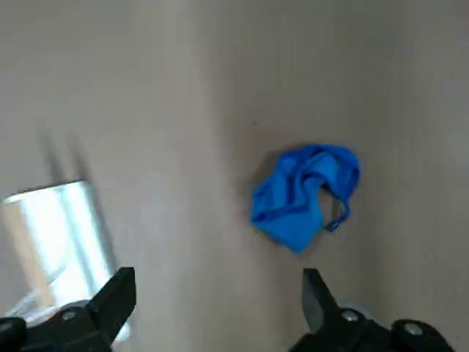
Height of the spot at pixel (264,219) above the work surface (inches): 0.8
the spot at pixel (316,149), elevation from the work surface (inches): 0.6
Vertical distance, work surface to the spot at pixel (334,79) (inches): 0.0
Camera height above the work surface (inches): 15.2
